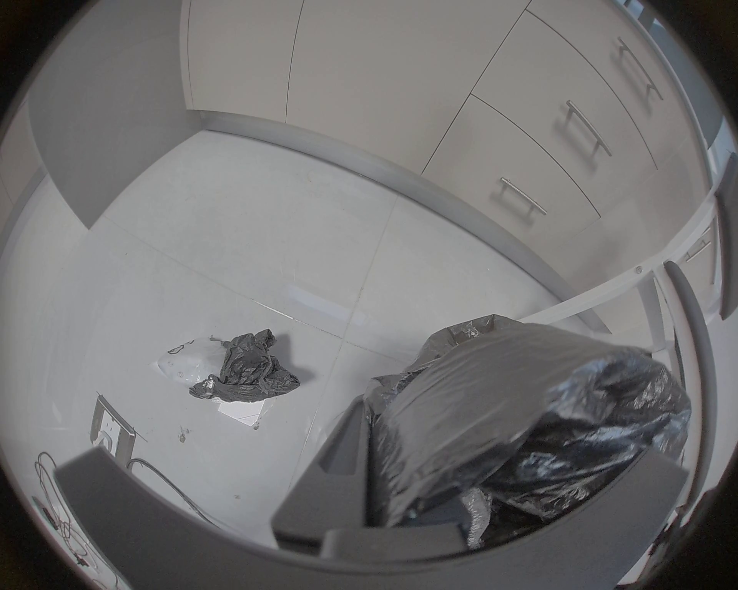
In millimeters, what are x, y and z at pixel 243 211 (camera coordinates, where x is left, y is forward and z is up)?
(280, 382, 188)

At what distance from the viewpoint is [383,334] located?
0.37 metres

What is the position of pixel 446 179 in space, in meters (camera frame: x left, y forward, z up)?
(-0.192, 0.425, 0.282)

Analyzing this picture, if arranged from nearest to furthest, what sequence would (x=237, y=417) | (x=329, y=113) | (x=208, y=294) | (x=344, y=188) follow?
(x=237, y=417) → (x=208, y=294) → (x=329, y=113) → (x=344, y=188)

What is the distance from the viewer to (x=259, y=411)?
0.836 ft

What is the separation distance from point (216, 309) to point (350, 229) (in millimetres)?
323

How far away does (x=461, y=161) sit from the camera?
0.37 meters

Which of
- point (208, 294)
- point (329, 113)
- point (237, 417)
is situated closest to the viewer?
point (237, 417)

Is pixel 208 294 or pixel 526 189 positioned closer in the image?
pixel 208 294

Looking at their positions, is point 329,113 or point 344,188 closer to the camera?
point 329,113

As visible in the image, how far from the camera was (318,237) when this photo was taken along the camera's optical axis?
16.21 inches

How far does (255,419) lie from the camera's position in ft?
0.81

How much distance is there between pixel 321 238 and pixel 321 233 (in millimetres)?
14

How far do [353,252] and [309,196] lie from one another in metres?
0.19

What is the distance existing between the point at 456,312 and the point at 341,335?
275 mm

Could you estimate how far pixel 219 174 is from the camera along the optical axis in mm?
402

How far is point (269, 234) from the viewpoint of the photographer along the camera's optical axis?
1.244 ft

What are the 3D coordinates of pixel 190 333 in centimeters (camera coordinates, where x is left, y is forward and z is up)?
(29.9, 26.2, -6.7)

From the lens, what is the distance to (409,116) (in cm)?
32.5

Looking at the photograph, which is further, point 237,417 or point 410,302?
point 410,302

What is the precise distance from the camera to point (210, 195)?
371 millimetres

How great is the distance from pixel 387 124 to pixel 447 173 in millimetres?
178

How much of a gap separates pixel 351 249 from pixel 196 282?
31.8 centimetres
